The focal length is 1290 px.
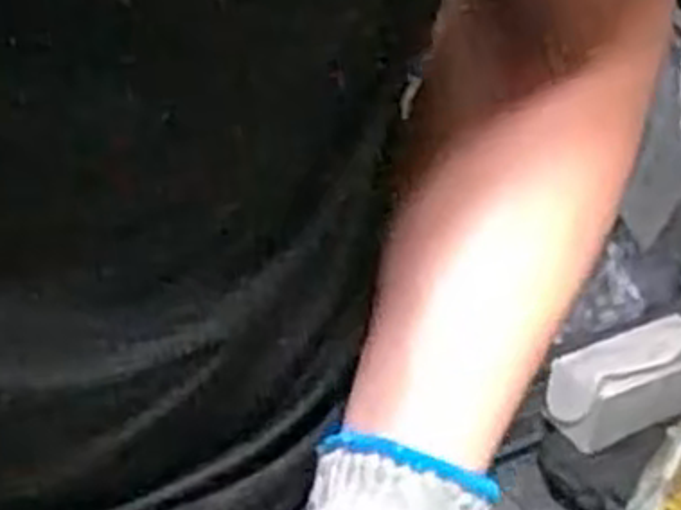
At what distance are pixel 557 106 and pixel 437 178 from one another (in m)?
0.046

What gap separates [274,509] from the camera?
452mm

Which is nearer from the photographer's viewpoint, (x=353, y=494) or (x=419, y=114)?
(x=353, y=494)

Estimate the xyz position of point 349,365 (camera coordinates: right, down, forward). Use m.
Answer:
(0.003, 0.038, 0.447)

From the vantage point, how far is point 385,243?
1.414 feet

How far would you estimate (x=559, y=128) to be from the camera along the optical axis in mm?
407

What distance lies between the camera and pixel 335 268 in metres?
0.429

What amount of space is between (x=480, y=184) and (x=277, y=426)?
0.107 m

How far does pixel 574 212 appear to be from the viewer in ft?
1.362

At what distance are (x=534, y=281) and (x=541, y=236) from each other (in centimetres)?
1.5

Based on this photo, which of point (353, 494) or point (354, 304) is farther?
point (354, 304)

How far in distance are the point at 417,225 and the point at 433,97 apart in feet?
0.140

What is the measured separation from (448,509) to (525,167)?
111 millimetres

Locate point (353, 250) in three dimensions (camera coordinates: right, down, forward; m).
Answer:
(0.004, -0.001, 0.431)

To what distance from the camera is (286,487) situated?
451 mm

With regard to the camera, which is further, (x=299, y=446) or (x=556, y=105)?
(x=299, y=446)

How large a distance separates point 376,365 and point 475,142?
0.079m

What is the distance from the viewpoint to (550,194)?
0.411m

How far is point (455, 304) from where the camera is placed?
1.350ft

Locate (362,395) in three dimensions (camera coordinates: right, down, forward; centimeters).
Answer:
(0.7, 4.6, 41.6)

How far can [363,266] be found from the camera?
0.435 metres
